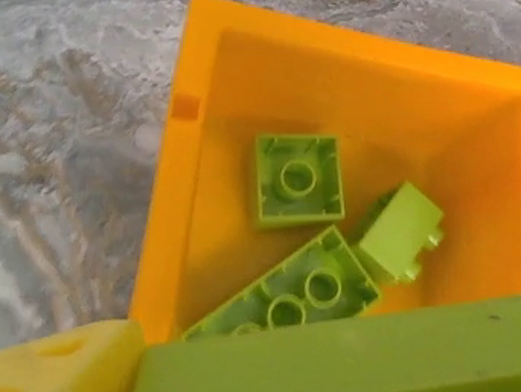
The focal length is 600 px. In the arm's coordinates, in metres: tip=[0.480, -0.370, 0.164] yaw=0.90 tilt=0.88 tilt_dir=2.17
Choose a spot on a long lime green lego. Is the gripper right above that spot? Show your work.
Long lime green lego: pixel (357, 382)
Where the gripper would land: (357, 355)
Error right in the picture ≈ -0.005 m
Error up in the picture ≈ -0.004 m
Picture right, in the arm's axes = (cos(yaw), sin(yaw)) = (cos(0.90), sin(0.90)) = (0.622, 0.783)
Picture up, in the arm's axes = (-sin(yaw), cos(yaw)) = (-0.783, 0.622)
Move = error right · picture right + error up · picture up = -0.005 · (0.622, 0.783) + (-0.004) · (-0.783, 0.622) = (0.000, -0.006) m
New position = tip + move = (0.480, -0.370) + (0.000, -0.006) = (0.480, -0.376) m
Length of the move = √(0.000² + (-0.006)²) = 0.006 m
Lined up (within 0.02 m)? 0.006 < 0.02, so yes
